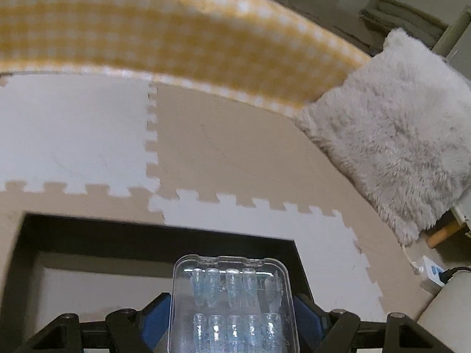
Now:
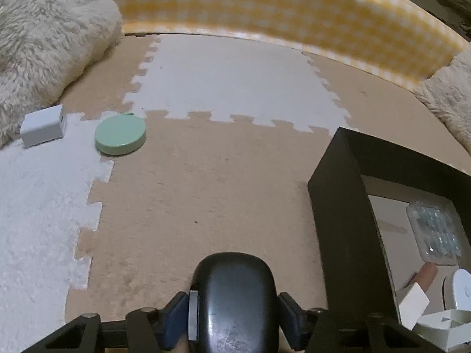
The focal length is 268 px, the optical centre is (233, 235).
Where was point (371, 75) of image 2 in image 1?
[237, 102]
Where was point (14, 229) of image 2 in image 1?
out of view
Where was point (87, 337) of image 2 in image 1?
on the gripper
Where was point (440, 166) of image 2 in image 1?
[216, 236]
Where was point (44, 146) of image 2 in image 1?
out of view
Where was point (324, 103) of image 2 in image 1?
[127, 149]
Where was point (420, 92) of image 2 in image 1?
[300, 118]
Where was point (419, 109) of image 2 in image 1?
[290, 138]
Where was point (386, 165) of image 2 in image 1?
[119, 245]
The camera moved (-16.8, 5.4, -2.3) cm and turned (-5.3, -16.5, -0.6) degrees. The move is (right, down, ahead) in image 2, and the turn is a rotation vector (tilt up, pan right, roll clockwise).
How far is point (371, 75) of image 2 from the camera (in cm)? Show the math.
Same point in image 1: (237, 102)
Lens distortion: too large to triangulate
Depth ~ 46.5 cm
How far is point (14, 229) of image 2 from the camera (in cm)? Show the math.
Same point in image 1: out of view, so can't triangulate
Depth ~ 16.4 cm
